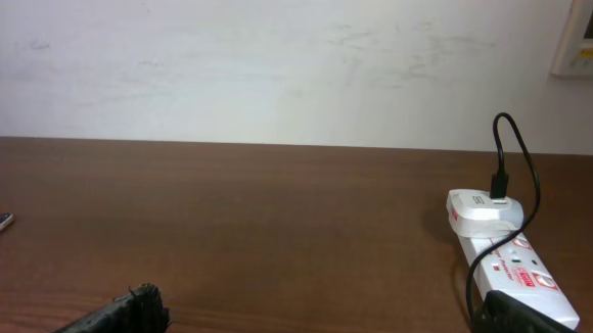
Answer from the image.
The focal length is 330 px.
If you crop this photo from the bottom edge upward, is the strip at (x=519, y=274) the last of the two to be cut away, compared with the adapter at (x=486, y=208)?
no
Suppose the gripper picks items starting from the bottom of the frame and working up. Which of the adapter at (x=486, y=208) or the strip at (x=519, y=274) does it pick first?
the strip
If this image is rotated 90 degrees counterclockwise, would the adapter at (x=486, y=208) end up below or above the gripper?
above
